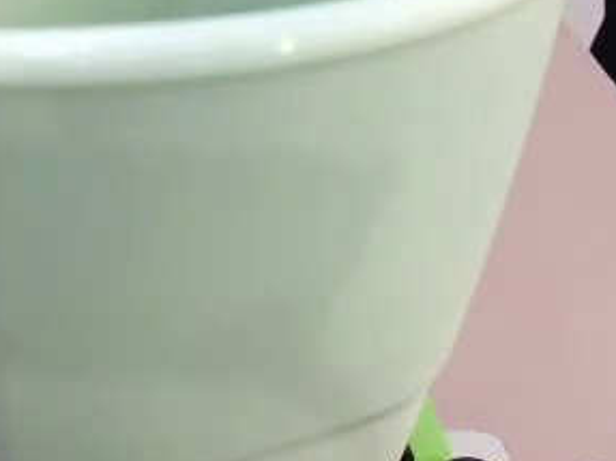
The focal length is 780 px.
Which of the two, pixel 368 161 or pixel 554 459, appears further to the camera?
pixel 554 459

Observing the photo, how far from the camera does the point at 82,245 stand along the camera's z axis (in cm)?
6.0

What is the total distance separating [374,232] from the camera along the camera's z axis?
0.068 metres

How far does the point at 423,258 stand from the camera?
74 mm

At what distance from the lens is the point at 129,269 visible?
0.205ft

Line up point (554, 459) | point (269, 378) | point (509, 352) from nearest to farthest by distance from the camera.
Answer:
1. point (269, 378)
2. point (554, 459)
3. point (509, 352)

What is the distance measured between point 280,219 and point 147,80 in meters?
0.017

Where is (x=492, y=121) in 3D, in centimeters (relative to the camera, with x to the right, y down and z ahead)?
(1.7, -1.0, 7.1)

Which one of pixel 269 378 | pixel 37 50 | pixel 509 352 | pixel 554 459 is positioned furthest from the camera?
pixel 509 352

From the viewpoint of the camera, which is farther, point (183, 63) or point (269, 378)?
point (269, 378)

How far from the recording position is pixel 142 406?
0.072m

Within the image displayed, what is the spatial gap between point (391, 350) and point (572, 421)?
0.161 m

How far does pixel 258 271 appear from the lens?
0.065 meters

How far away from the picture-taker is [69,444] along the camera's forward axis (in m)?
0.076

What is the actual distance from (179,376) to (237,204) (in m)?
0.019

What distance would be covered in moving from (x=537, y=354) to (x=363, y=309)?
18.0cm

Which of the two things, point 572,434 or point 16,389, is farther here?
point 572,434

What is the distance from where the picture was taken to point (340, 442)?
87 mm

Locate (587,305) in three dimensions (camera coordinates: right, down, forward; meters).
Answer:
(0.093, 0.026, 0.249)

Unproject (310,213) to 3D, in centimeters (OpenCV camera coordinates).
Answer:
(0.0, -0.1, 6.4)

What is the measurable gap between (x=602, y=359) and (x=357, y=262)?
0.190 meters

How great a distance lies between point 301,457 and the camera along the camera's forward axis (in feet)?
0.277
